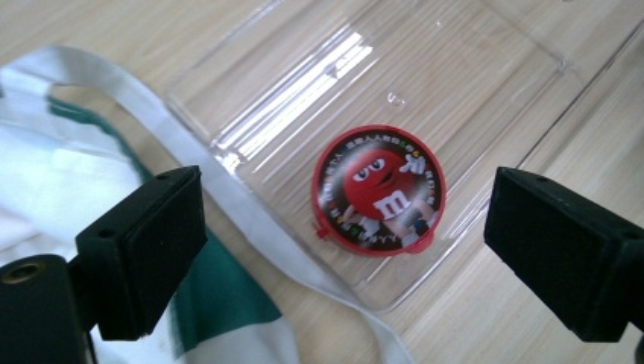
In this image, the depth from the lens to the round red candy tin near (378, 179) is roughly 16 centimeters.
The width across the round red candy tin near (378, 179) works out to 6 centimeters.
